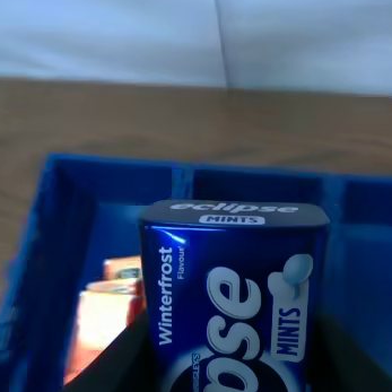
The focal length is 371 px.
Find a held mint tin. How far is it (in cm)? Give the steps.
Pixel: (230, 294)
Opposite edges: (146, 297), (314, 297)
Apparent span = 314 - 146 = 168 px
True span ≈ 3.1 cm
Distance from the camera = focal length × true span / apparent span = 371 × 3.1 / 168 = 6.8 cm
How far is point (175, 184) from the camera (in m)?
0.261
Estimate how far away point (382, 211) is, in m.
0.291
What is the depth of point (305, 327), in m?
0.068
